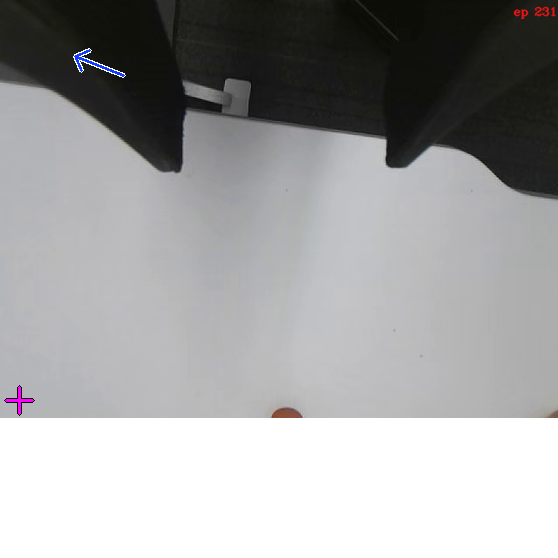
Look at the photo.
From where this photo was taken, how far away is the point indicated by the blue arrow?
0.069 metres
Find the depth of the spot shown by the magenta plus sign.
0.401 metres
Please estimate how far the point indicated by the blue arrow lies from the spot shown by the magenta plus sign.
0.435 metres
